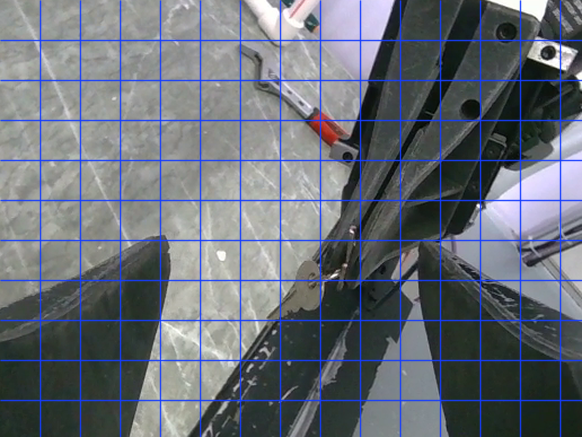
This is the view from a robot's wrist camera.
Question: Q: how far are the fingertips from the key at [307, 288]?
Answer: 39 millimetres

